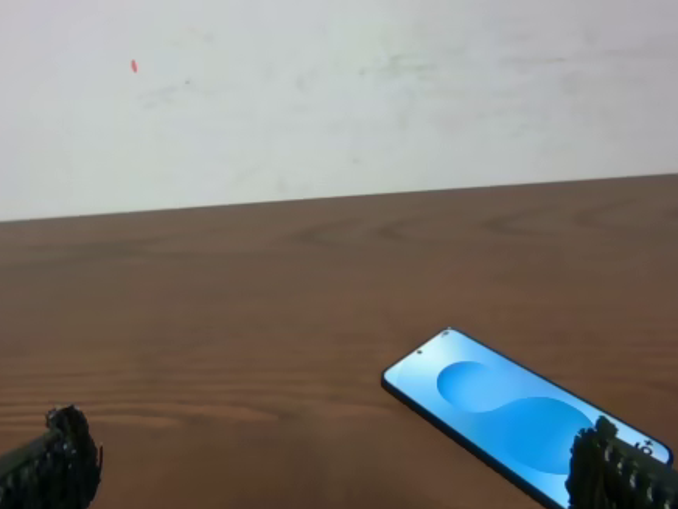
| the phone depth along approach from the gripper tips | 162 mm |
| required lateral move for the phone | Right |
